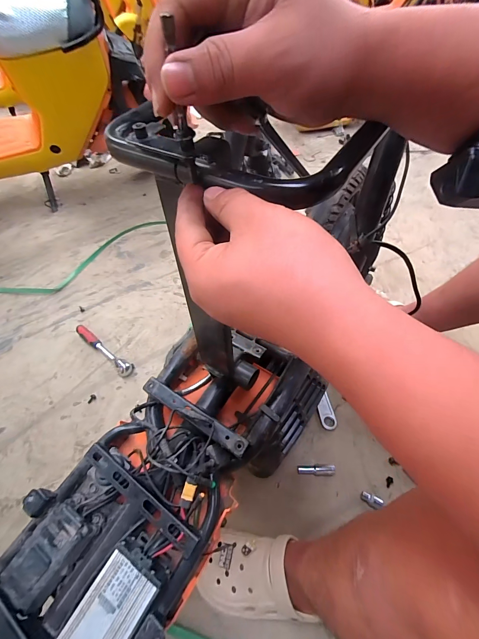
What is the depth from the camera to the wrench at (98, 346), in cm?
84.7
